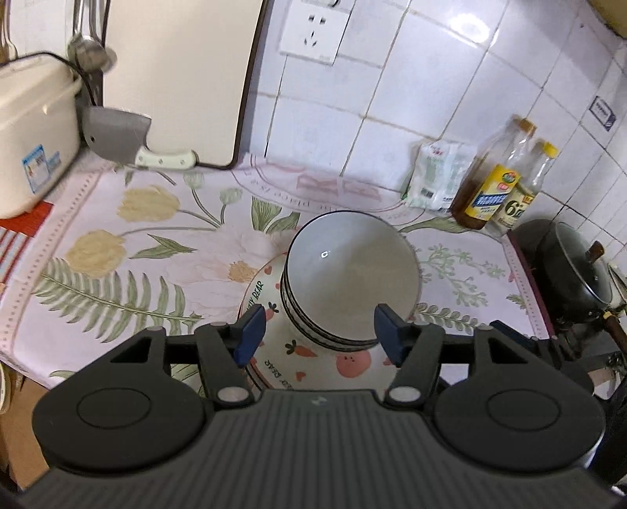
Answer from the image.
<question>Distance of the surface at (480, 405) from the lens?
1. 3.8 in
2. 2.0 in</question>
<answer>2.</answer>
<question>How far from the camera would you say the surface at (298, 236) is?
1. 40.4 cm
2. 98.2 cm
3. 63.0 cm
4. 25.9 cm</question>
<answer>4.</answer>
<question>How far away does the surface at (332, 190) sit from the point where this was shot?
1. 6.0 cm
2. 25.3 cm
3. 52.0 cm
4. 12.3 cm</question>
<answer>3.</answer>
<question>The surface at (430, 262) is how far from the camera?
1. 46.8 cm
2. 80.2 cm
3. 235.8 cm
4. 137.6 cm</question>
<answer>1.</answer>
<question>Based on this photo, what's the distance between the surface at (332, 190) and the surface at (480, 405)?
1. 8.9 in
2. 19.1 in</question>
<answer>2.</answer>
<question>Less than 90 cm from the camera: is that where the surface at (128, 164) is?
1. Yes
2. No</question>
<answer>1.</answer>
